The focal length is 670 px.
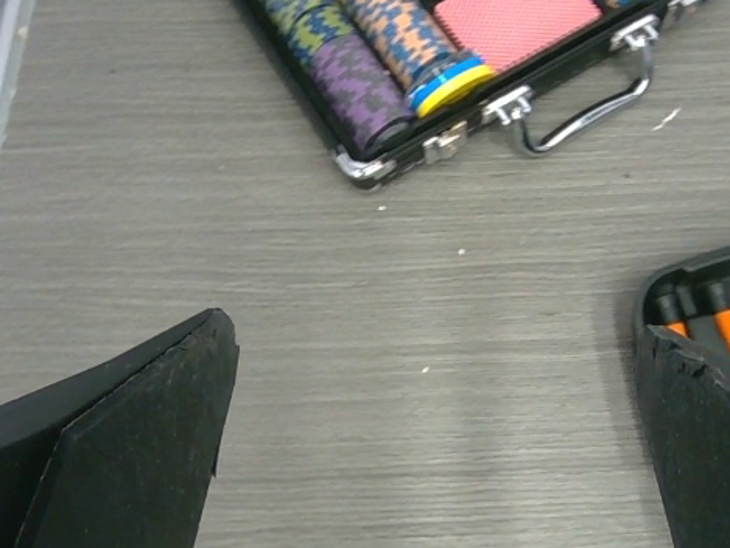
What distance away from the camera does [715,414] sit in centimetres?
9.9

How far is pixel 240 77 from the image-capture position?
0.450 metres

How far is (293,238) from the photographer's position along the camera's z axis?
1.347 ft

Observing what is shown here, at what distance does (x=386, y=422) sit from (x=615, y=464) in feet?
0.411

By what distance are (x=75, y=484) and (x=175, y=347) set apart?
35mm

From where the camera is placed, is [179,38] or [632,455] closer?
[632,455]

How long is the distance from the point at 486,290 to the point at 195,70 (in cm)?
24.2

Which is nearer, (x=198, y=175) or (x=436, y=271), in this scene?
(x=436, y=271)

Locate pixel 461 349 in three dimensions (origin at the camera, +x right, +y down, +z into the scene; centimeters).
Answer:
(5.5, 4.3, 37.8)

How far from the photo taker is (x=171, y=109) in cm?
44.9

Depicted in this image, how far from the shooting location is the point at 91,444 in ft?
0.305

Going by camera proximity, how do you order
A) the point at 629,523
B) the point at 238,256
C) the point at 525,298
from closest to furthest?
the point at 629,523 < the point at 525,298 < the point at 238,256

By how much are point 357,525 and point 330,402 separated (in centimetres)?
6.6

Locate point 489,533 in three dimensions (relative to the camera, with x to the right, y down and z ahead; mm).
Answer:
(65, 135, 347)

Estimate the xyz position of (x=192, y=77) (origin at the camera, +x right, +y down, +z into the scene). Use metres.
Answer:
(-0.112, -0.130, 0.455)

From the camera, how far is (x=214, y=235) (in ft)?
1.371

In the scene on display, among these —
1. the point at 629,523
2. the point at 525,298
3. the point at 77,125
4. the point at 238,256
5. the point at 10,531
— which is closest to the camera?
the point at 10,531

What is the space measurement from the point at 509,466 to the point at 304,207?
19.2cm

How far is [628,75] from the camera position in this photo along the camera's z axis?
0.415 meters

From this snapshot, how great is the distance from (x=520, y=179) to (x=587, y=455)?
0.166 metres

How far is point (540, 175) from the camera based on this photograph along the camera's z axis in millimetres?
404

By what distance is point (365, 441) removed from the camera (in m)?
0.370

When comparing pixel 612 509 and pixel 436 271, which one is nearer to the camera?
pixel 612 509
